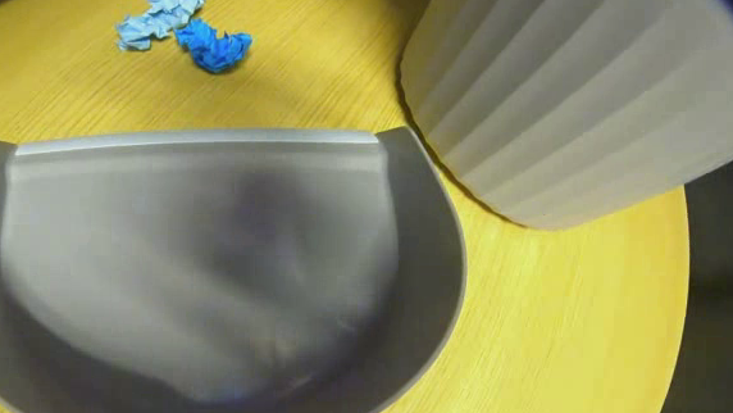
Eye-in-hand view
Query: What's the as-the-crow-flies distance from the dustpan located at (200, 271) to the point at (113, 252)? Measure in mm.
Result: Approx. 40 mm
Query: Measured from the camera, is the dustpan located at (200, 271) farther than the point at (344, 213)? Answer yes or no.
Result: No
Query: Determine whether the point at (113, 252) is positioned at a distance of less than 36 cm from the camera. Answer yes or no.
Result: Yes
